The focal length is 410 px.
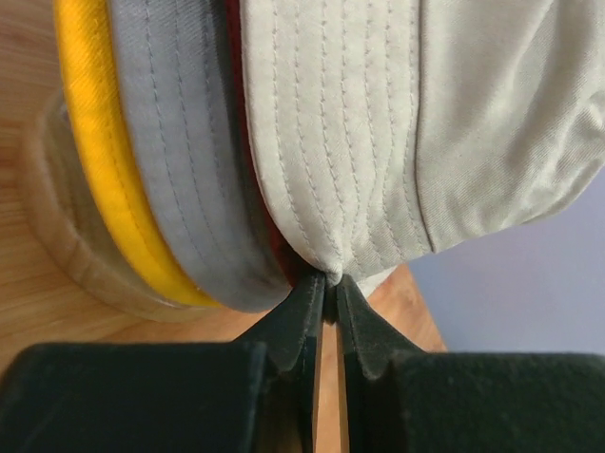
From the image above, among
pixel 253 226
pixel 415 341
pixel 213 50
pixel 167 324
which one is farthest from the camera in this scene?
pixel 415 341

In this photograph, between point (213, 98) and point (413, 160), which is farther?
point (413, 160)

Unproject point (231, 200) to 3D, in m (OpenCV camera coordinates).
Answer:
(-0.021, -0.008, 0.123)

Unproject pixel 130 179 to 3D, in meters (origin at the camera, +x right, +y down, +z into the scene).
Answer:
(-0.046, -0.013, 0.115)

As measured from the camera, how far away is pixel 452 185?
143mm

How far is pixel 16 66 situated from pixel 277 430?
0.847 feet

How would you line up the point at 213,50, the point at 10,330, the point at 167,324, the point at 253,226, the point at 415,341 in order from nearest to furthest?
1. the point at 213,50
2. the point at 253,226
3. the point at 10,330
4. the point at 167,324
5. the point at 415,341

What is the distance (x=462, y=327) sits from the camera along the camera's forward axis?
0.695 meters

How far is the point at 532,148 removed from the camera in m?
0.141

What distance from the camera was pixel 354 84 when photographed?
11.7cm

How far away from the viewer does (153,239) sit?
0.406ft

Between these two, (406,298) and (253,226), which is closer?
(253,226)

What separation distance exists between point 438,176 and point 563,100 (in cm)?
5.3

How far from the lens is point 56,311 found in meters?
0.189

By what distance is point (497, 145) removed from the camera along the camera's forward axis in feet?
0.470

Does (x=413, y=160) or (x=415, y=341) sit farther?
(x=415, y=341)

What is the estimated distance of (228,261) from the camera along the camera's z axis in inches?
5.21

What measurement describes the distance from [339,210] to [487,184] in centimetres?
6.1

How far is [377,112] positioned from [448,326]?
0.660 m

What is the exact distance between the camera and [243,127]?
0.382ft

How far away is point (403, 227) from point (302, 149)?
0.171 ft

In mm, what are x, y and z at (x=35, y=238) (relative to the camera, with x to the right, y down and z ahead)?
(-122, 6, 196)

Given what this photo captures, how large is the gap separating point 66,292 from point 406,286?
0.469 m
